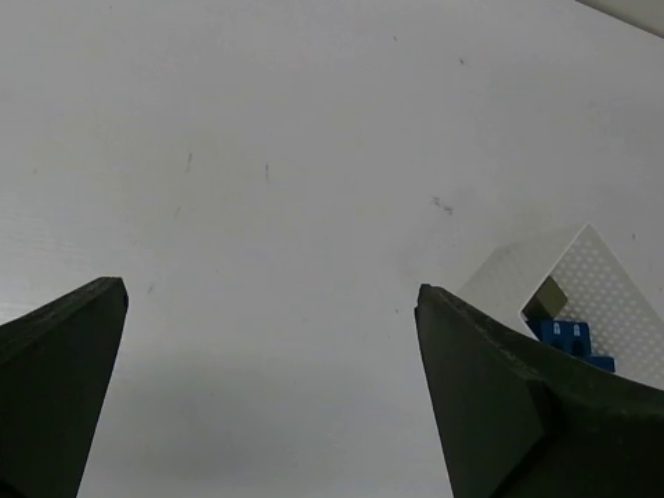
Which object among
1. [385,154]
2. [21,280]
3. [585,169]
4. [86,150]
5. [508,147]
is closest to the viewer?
[21,280]

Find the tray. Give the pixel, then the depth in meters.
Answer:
(601, 282), 0.485 meters

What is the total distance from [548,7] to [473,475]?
2.239ft

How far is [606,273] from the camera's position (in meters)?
0.47

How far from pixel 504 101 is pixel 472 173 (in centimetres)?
10.4

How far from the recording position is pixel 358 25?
1.701 feet

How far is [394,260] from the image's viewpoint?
48.0 cm

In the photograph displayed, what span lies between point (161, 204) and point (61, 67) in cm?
12.5

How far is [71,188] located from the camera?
36.9 cm

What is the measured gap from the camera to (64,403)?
0.11m

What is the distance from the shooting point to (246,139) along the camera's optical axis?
0.44 metres

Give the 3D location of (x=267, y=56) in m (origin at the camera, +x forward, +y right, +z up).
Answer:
(0.465, -0.056, 0.168)

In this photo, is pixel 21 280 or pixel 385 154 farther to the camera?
pixel 385 154

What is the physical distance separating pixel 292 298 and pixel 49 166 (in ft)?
0.67

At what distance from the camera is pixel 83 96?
0.39 meters

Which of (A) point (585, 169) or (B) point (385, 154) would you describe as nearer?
(B) point (385, 154)

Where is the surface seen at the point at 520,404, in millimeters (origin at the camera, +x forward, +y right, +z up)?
(85, 28, -24)

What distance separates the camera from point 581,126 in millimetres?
634
